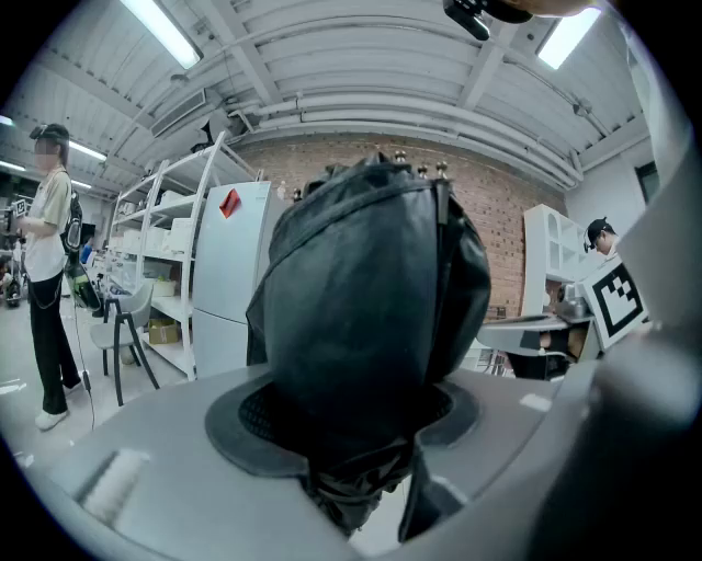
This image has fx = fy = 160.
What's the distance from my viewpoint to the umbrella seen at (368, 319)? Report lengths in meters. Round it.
0.06m
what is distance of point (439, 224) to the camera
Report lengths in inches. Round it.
3in
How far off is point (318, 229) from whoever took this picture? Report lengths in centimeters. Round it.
7cm
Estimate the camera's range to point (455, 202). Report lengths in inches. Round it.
3in
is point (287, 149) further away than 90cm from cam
Yep
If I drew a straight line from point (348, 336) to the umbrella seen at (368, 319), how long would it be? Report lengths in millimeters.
11mm
